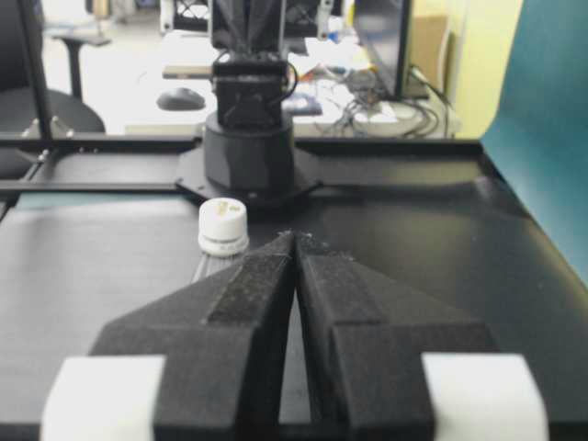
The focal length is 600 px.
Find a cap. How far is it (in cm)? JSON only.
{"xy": [224, 225], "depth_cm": 37.5}
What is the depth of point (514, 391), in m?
0.07
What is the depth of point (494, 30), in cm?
283.4
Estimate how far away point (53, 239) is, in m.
0.74
